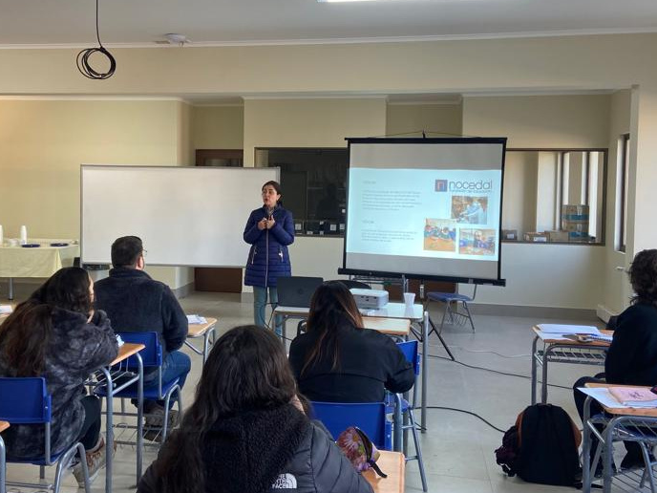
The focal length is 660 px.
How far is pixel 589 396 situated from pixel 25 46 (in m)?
5.36

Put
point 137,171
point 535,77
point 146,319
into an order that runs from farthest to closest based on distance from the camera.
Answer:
point 137,171, point 535,77, point 146,319

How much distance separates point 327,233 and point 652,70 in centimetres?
443

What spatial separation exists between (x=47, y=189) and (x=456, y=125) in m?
5.57

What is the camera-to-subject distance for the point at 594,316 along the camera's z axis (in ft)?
26.3

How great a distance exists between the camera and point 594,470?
3233 mm

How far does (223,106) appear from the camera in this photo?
924cm

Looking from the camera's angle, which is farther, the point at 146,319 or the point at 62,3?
the point at 62,3

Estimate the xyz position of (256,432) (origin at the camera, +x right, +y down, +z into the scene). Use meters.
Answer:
(-0.15, 0.37, 1.34)

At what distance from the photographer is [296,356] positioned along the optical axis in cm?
272

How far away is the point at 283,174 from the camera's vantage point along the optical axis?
880 centimetres

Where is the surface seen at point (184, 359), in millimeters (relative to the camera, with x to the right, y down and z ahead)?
(-837, 657, 3821)

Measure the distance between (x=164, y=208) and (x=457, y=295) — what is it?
3.33m

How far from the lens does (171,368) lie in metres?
3.63

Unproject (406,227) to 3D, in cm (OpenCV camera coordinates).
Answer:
(63, -16, 553)

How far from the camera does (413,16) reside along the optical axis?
480cm

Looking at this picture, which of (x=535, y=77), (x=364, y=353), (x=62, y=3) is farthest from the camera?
(x=535, y=77)

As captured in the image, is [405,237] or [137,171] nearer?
[405,237]

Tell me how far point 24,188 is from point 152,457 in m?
6.36

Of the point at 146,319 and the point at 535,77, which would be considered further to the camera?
the point at 535,77

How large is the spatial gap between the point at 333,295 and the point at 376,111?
598 cm

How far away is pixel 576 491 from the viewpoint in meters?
3.52

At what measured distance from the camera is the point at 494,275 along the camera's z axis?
17.5 feet
